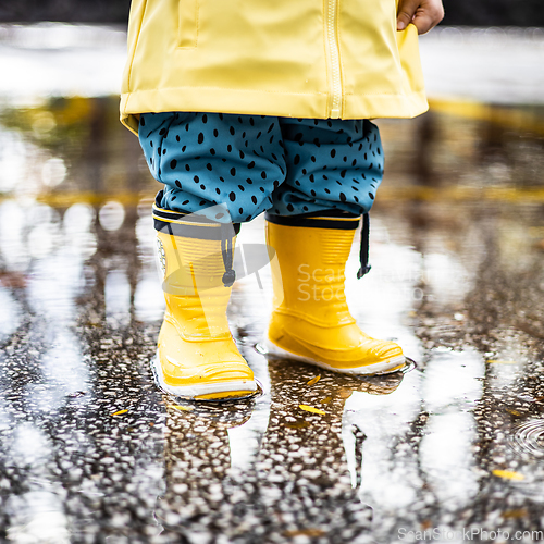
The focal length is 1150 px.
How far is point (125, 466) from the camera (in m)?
1.096
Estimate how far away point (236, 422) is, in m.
1.186
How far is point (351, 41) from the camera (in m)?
1.232
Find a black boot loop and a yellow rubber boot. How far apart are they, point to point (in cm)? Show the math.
Black boot loop: pixel (365, 247), depth: about 136.6 cm
Yellow rubber boot: pixel (197, 312), depth: about 128.8 cm
Gap in the image plane: about 20.8 cm
Depth gap = 136.6 - 128.8 = 7.8 cm
Straight-line distance = sqrt(gap in the image plane^2 + depth gap^2) = sqrt(20.8^2 + 7.8^2) = 22.2 cm
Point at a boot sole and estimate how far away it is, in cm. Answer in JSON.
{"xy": [354, 370], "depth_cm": 132.7}
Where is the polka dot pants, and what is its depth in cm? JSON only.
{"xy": [261, 162], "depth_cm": 125.0}
